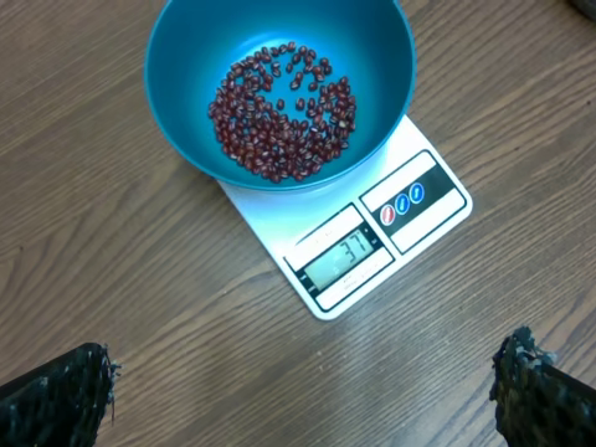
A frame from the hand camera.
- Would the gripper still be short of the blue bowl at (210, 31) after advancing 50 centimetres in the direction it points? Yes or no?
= no
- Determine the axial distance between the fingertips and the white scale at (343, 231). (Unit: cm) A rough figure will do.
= 20
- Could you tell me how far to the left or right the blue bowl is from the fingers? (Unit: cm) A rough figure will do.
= left 7
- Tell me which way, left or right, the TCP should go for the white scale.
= right
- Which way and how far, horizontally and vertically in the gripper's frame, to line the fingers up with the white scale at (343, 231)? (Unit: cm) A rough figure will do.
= right 3, down 7
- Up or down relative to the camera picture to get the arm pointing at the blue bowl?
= up
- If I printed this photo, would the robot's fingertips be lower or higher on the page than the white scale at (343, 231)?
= lower
